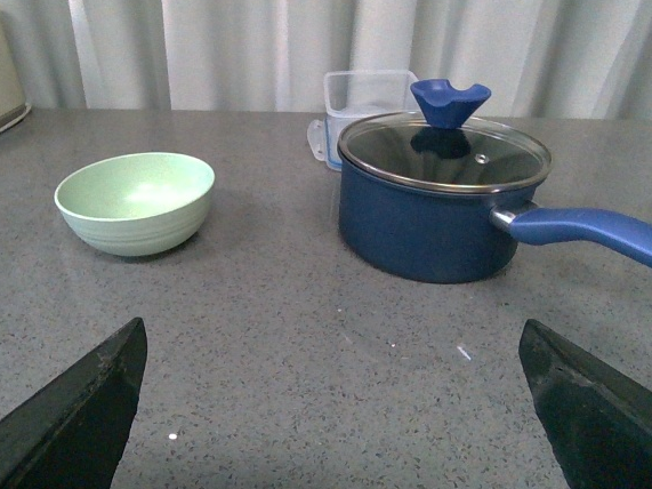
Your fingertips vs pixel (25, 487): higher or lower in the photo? In the photo, the fingertips appear higher than pixel (25, 487).
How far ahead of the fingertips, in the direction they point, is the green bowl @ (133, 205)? Around 32.3 cm to go.
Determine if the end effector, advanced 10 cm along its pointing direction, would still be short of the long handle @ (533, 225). Yes
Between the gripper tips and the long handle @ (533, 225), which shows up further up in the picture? In the picture, the long handle @ (533, 225) appears further up.
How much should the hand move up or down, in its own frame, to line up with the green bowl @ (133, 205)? The up/down move of the end effector in its own frame that lines it up with the green bowl @ (133, 205) is 13.5 cm down.
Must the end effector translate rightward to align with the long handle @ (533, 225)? Yes
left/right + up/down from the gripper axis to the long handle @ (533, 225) It's 15.4 cm to the right and 7.8 cm down in the gripper's frame.
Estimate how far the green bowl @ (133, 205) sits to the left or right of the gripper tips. It comes to 16.1 cm to the left.
